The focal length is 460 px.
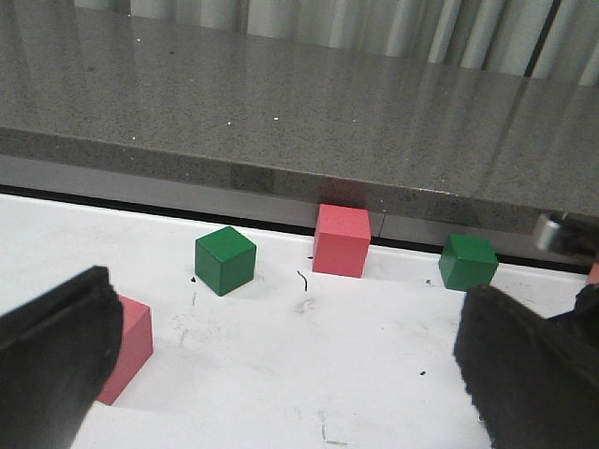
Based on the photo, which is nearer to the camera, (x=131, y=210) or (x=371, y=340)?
(x=371, y=340)

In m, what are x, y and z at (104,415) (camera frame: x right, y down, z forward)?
(-0.155, 0.168, 0.367)

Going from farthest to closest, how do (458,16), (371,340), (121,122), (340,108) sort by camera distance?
1. (458,16)
2. (340,108)
3. (121,122)
4. (371,340)

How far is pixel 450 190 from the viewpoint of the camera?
562 mm

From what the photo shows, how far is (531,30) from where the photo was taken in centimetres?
103.8

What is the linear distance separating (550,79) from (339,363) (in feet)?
3.18

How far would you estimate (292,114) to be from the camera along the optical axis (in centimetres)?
69.9

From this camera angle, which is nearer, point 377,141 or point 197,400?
point 197,400

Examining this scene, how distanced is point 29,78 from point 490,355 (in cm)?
75.8

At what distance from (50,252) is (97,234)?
54 millimetres

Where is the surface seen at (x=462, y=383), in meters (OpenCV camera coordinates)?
(0.154, 0.170, 0.438)

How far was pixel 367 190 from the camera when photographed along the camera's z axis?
1.835 feet

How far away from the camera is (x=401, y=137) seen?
26.78 inches

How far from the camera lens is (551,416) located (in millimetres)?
73

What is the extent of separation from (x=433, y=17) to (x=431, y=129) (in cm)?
47.0

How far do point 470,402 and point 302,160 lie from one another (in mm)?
320

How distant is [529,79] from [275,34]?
1.949 ft

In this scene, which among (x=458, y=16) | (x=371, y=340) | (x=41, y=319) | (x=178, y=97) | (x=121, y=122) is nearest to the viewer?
(x=41, y=319)

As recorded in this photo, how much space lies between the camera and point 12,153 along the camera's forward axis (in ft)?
1.85

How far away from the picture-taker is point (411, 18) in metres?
1.05

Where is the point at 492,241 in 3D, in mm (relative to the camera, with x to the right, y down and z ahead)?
(248, 49, 595)

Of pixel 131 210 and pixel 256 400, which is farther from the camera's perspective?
pixel 131 210

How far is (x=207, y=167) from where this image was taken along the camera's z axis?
0.56 m
